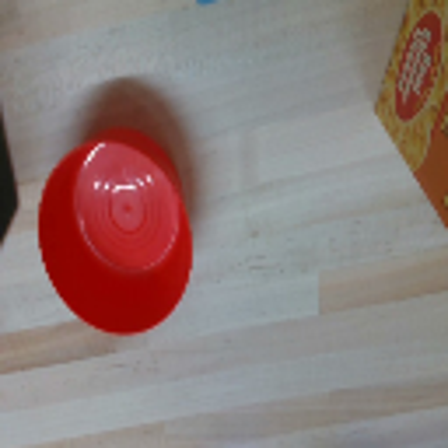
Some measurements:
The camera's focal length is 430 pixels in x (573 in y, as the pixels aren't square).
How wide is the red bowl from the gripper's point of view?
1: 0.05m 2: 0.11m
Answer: 2: 0.11m
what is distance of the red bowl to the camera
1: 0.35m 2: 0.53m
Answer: 1: 0.35m
